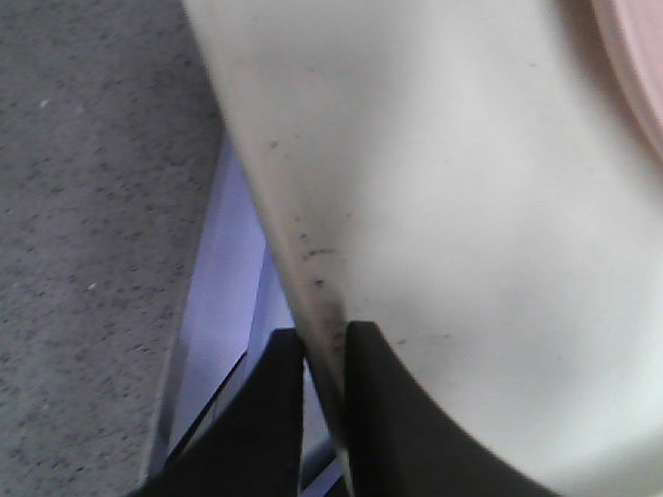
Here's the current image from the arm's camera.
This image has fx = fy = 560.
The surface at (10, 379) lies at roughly 268 mm from the camera.
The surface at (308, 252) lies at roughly 127 mm from the camera.
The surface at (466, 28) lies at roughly 128 mm from the camera.
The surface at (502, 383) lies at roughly 140 mm from the camera.
